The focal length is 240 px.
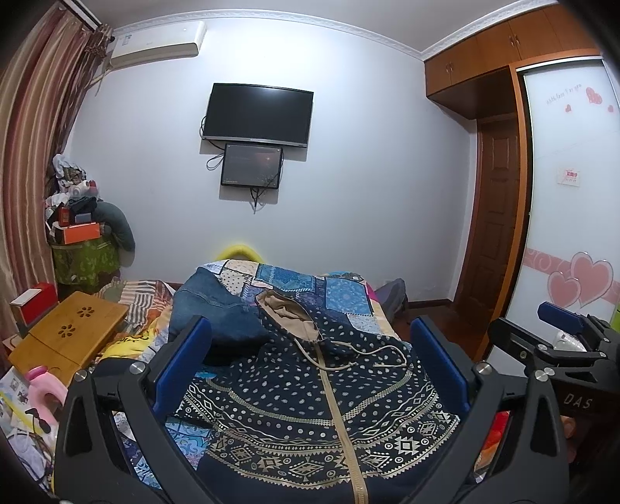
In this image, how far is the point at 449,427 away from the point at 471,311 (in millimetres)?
2120

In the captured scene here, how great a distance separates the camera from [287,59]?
1.370 meters

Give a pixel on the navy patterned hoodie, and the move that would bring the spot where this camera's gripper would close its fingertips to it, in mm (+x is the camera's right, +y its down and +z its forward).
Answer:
(310, 410), offset (-2, 248, 222)

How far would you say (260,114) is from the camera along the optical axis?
1.391 metres

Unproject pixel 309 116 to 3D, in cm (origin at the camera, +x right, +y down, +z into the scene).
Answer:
(-1.3, -92.7, 146.9)

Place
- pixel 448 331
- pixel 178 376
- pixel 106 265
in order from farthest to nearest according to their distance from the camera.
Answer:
pixel 448 331 > pixel 106 265 > pixel 178 376

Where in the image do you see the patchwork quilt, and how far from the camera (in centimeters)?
(341, 299), 95.3 centimeters

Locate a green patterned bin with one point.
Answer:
(86,260)

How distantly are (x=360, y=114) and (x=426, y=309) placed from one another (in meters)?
1.879

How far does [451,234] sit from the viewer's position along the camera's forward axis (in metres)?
2.060

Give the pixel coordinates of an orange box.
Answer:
(80, 232)

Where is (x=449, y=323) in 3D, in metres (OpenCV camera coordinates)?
(1.268, 0.678, 1.844)

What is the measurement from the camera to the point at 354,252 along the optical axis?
1.845 meters

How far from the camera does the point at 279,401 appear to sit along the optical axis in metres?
0.382

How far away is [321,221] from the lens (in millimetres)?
1725

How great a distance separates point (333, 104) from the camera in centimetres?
153.8

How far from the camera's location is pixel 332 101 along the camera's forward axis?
1531 millimetres

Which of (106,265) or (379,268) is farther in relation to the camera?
(379,268)

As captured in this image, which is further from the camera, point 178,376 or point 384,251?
point 384,251

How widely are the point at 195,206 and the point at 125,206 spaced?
1.941 feet

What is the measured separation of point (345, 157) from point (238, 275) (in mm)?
1218
